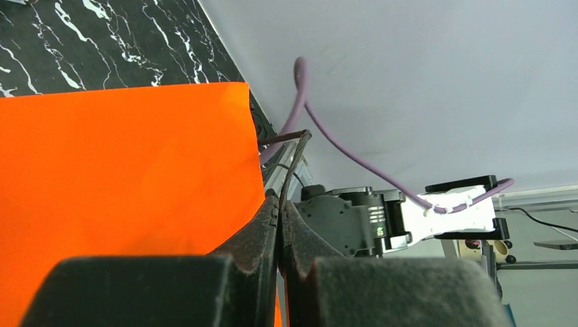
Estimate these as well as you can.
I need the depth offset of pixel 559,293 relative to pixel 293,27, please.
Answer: 1747mm.
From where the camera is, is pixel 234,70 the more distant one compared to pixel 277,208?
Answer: Yes.
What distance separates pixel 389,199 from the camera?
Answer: 323mm.
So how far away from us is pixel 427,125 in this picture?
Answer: 666mm.
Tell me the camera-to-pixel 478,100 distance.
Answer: 596mm.
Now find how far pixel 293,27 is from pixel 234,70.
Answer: 162mm.
